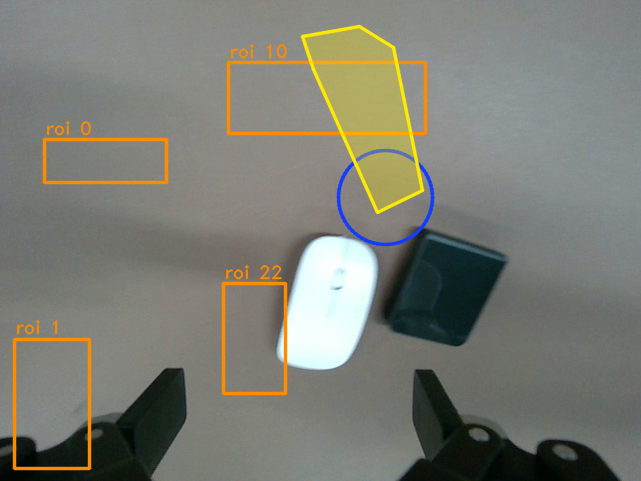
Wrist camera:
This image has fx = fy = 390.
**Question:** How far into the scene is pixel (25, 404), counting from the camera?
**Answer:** It's roughly 0.297 m from the lens.

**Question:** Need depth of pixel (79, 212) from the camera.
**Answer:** I'd estimate 0.253 m.

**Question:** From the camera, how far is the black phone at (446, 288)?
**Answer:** Around 0.290 m.

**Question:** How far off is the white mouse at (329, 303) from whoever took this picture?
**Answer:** Close to 0.270 m.

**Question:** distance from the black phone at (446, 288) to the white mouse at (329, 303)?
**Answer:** They're about 0.091 m apart.

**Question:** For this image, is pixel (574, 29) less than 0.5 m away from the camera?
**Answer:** yes

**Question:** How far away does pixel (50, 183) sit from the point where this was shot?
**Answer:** About 0.245 m.

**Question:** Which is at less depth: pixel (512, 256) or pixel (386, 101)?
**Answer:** Pixel (386, 101) is in front.

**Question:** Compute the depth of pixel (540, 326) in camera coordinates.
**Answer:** 0.329 m, roughly.

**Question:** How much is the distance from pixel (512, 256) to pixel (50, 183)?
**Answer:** My estimate is 0.330 m.

